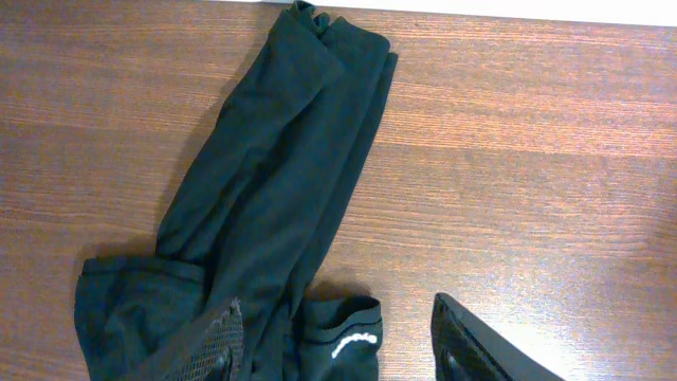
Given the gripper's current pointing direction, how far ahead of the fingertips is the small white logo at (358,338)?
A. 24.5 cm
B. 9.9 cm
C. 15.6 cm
C
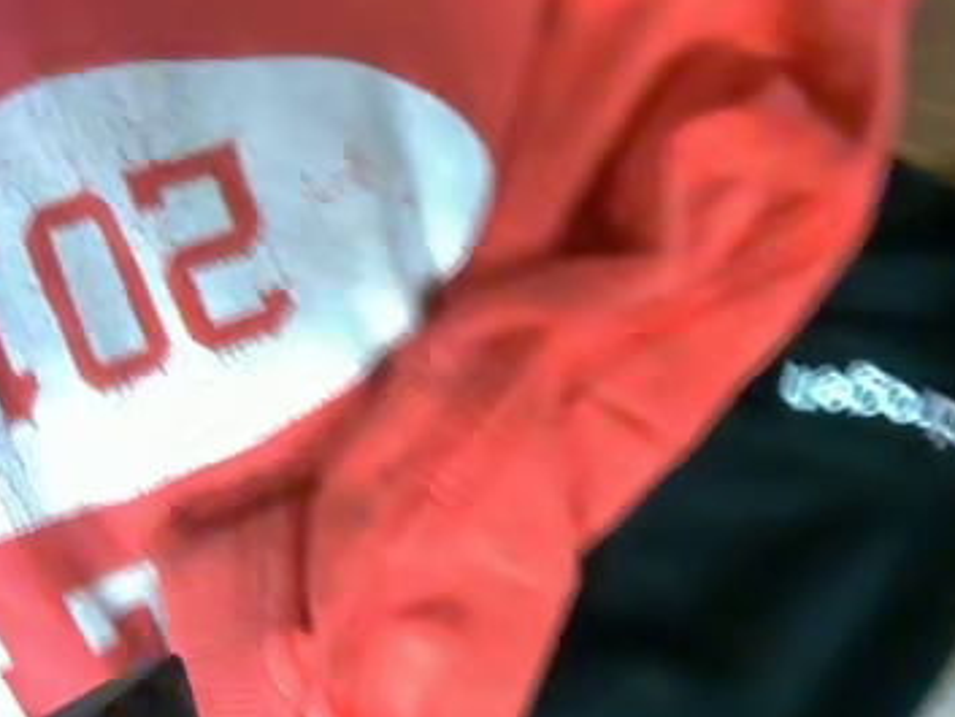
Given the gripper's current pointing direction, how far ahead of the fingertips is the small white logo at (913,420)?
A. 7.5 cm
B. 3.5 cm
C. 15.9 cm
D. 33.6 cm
A
